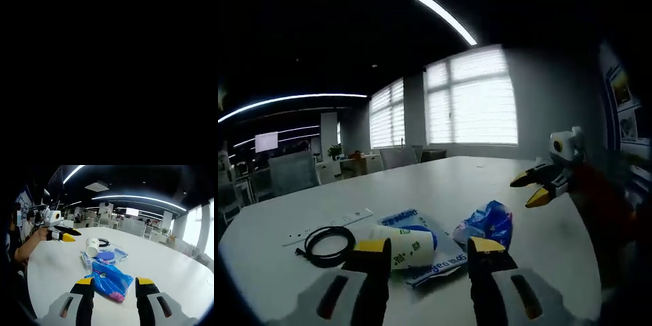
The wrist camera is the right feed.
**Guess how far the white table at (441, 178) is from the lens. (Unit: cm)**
76.8 cm

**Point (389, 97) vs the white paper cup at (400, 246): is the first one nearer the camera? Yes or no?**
no

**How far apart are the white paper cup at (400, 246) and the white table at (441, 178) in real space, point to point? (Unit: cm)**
61.5 cm

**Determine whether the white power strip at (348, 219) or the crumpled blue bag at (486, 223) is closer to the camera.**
the crumpled blue bag

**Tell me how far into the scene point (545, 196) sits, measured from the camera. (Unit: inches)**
6.4 in

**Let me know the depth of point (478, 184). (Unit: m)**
0.623 m

